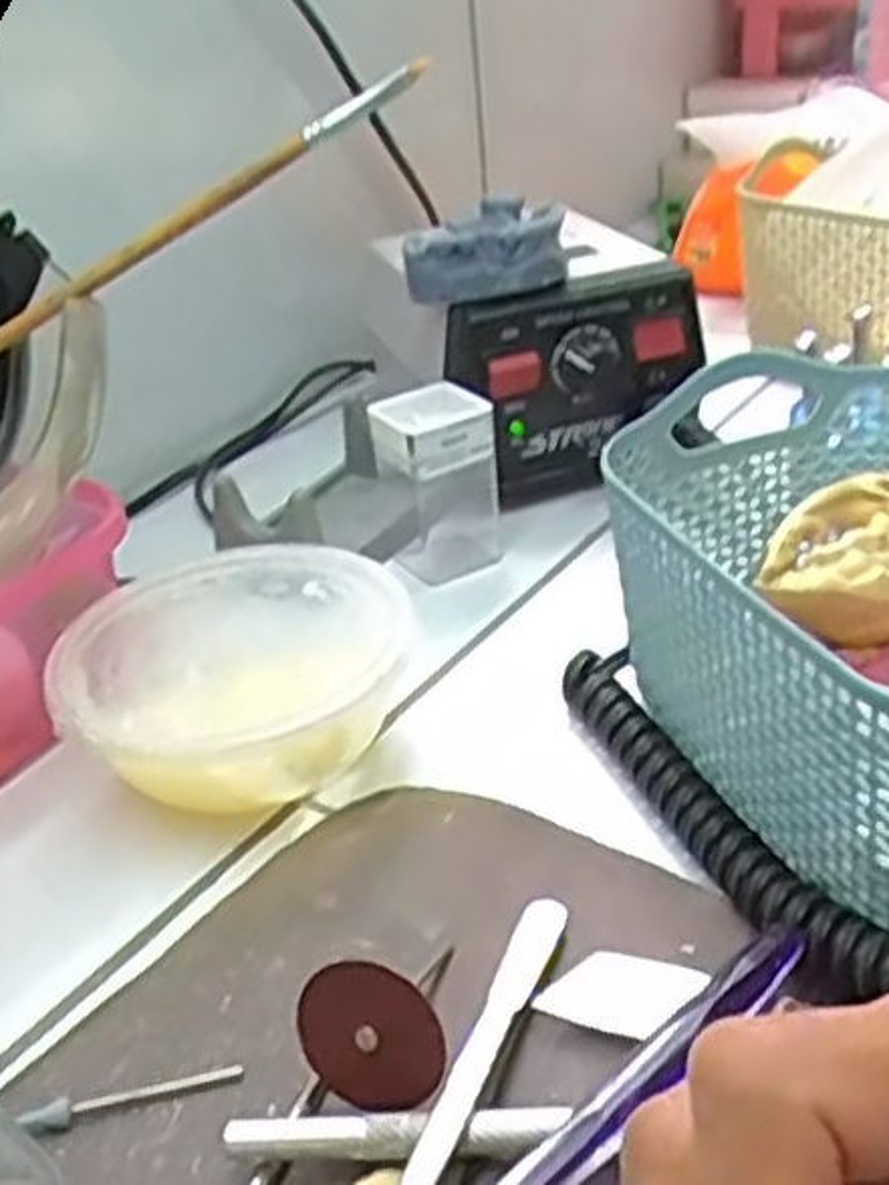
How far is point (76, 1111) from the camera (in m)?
0.279
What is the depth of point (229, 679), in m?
0.359
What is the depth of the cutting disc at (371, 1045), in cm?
27.2
